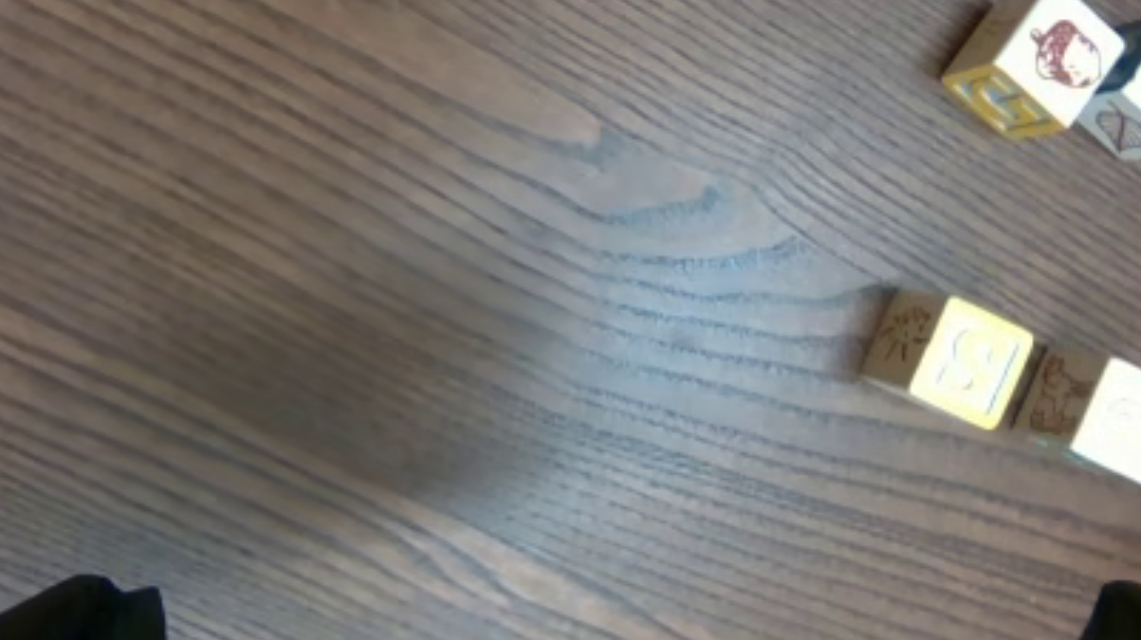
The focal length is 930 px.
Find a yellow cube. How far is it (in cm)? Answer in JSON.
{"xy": [951, 356], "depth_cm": 26.1}
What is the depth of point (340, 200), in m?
0.258
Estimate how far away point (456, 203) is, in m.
0.264
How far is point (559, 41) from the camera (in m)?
0.266
